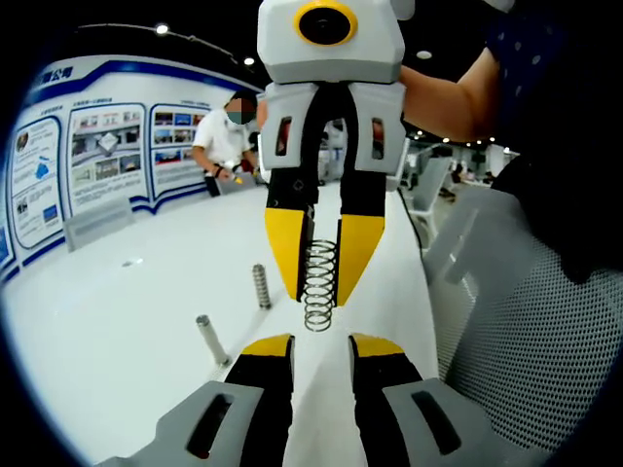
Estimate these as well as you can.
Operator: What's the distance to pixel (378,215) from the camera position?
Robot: ~3.5 in
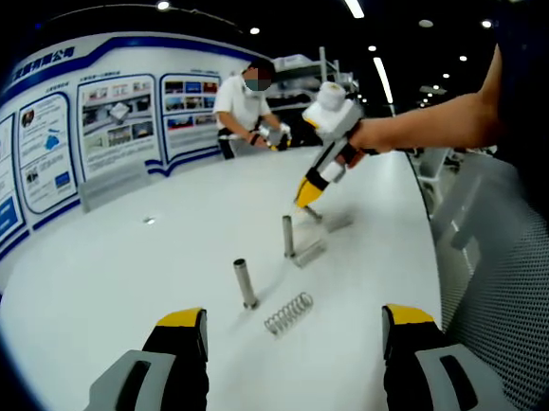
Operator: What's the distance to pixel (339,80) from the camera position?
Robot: ~98.6 in
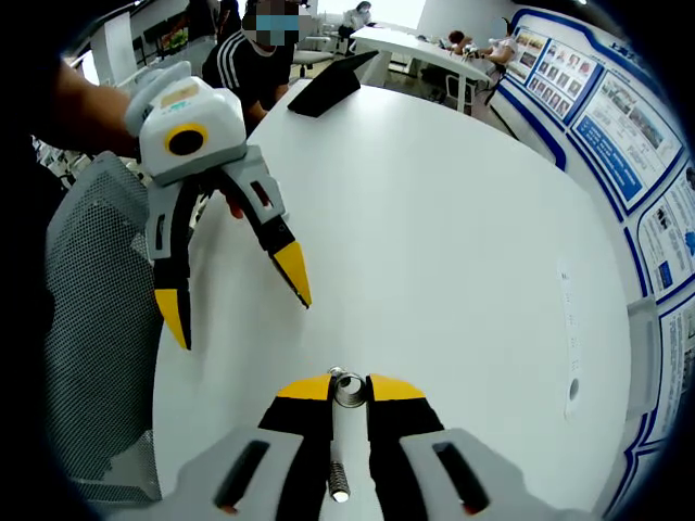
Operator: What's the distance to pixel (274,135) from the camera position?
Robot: ~12.6 in
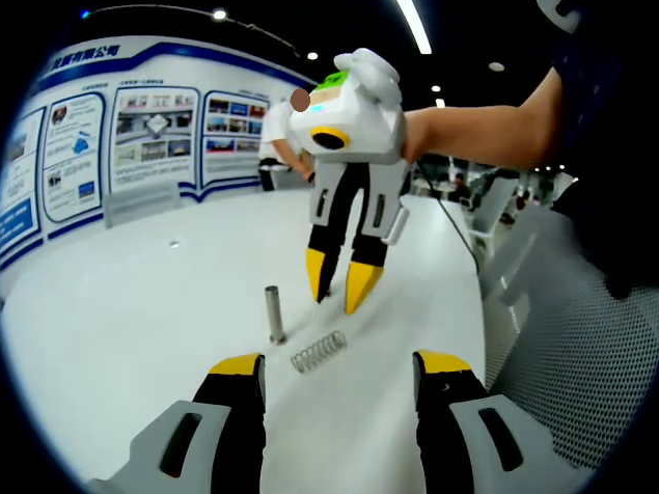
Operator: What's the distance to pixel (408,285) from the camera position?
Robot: ~11.7 in
